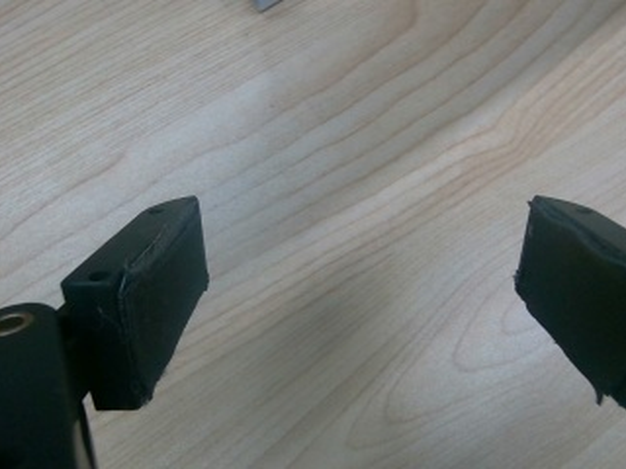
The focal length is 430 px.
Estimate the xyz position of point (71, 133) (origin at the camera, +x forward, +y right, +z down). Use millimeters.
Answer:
(161, -89, -37)

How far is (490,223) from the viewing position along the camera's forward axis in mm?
154

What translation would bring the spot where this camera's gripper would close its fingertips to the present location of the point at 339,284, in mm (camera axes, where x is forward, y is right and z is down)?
(42, -1, 22)

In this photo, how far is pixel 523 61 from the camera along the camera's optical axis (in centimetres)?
16.7

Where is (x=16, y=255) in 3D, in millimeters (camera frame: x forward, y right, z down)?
(152, -103, 7)

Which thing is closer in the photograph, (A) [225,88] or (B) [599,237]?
(B) [599,237]

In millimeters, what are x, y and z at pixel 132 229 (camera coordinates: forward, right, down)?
(89, -37, -1)

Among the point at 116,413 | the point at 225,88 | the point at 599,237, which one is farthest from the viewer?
the point at 225,88

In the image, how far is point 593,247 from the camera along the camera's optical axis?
0.08m

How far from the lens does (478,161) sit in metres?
0.16

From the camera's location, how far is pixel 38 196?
0.16 metres

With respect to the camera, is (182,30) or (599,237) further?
(182,30)

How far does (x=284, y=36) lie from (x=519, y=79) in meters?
0.10

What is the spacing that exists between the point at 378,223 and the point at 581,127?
0.09 m

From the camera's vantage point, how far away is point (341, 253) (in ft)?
0.50

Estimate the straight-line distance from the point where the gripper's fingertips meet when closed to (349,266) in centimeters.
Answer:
4.6

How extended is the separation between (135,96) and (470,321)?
0.15 metres

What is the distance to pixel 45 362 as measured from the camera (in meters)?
0.06

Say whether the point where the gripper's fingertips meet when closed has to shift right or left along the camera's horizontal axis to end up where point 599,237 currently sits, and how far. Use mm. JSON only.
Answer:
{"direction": "right", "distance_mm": 44}

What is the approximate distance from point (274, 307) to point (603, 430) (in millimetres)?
120

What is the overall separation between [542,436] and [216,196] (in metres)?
0.14

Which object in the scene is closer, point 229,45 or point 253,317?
point 253,317

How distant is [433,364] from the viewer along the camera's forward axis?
0.14 metres

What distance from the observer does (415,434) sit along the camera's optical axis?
13.9cm

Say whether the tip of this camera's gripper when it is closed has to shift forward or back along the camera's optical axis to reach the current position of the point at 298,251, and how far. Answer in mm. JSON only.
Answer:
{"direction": "forward", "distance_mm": 45}

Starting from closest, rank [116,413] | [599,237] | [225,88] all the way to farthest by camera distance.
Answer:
[599,237]
[116,413]
[225,88]
